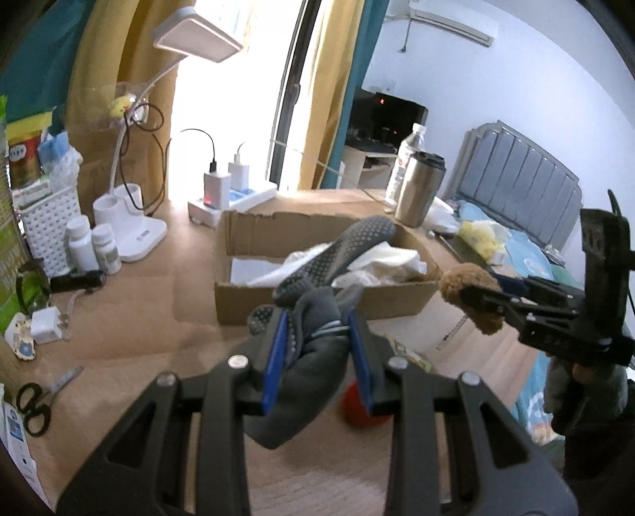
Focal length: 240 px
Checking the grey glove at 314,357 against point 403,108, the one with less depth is the grey glove at 314,357.
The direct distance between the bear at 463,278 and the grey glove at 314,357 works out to 5.9 in.
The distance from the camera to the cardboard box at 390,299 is 10.1 in.
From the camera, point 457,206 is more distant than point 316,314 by 62.4 in.
